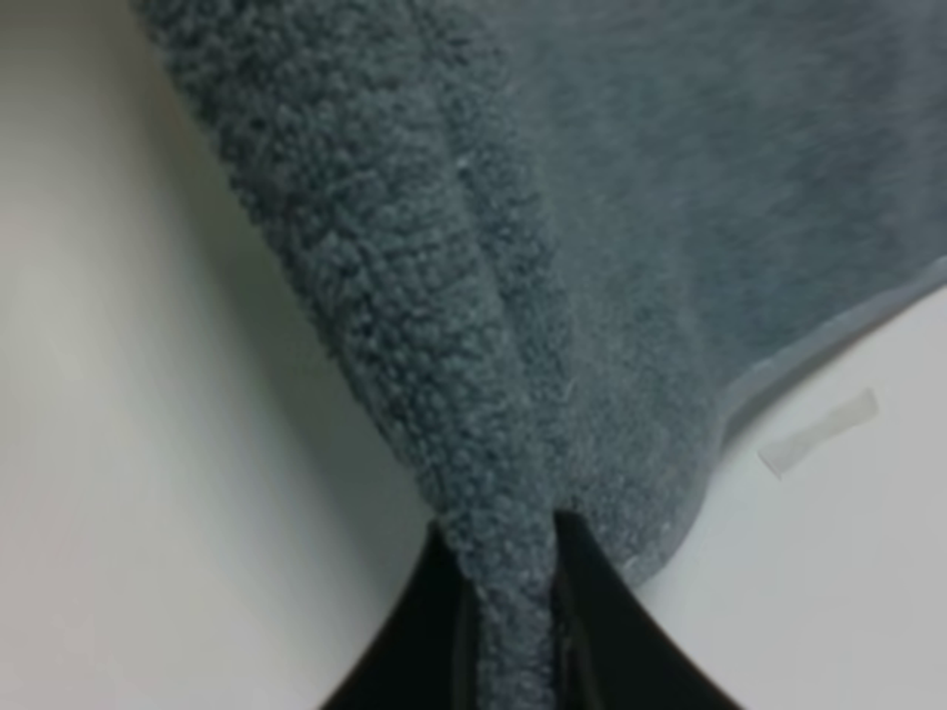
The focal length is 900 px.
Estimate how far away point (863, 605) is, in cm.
9.4
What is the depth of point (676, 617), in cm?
26.5
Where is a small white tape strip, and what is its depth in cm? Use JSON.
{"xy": [780, 454], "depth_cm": 27.2}
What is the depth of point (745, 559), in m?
0.27
